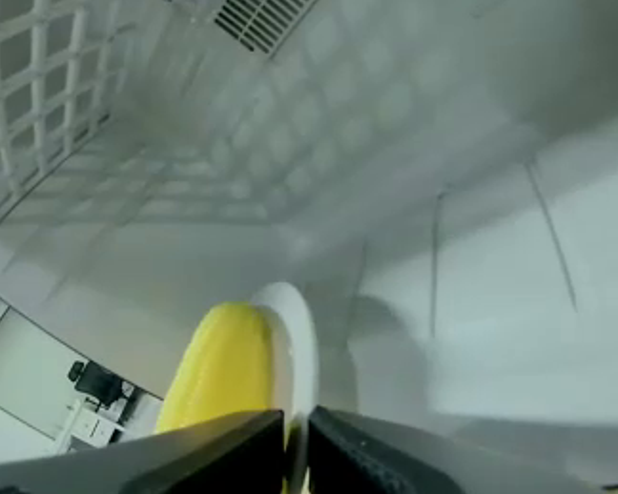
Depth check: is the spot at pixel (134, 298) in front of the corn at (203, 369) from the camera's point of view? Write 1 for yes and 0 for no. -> 0
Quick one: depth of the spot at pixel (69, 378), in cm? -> 332.8 cm
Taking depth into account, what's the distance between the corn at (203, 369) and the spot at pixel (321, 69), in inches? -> 8.2 in
